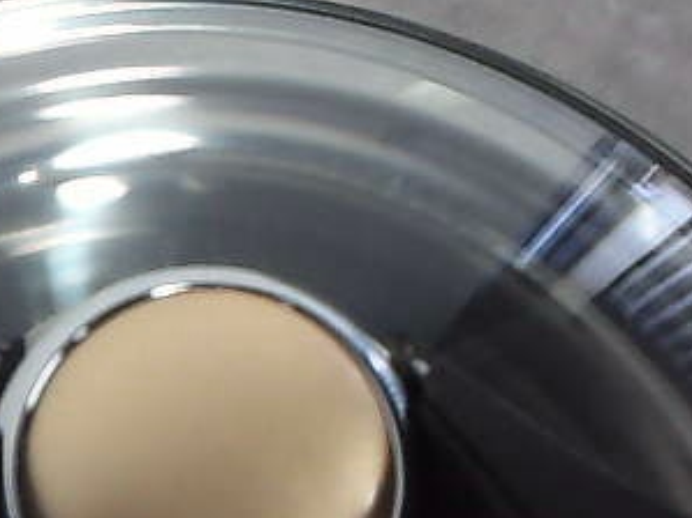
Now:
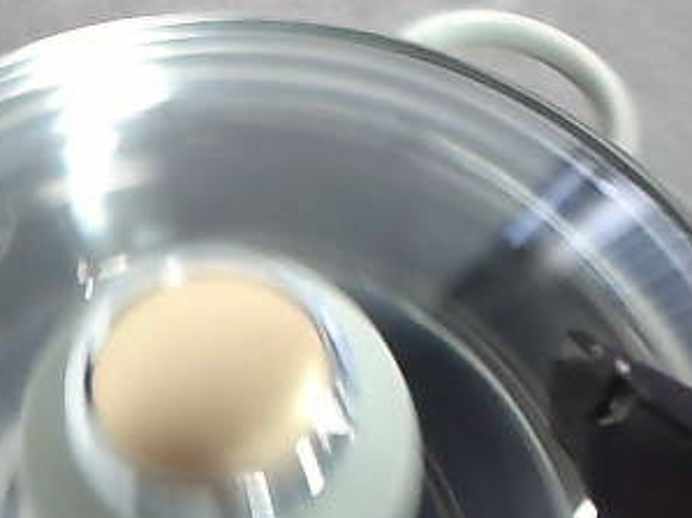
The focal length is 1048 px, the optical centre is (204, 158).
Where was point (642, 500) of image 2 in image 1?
on the gripper
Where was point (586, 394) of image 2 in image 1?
on the gripper
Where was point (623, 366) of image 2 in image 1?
on the gripper
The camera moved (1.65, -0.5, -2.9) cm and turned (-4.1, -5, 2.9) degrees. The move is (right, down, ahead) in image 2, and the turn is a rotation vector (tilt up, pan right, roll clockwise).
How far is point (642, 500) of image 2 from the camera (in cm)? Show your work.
In image 1: it moves with the camera, so can't triangulate
Depth by eye ≈ 11.2 cm
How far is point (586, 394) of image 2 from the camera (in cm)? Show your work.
In image 1: it moves with the camera, so can't triangulate
Depth by eye ≈ 12.4 cm
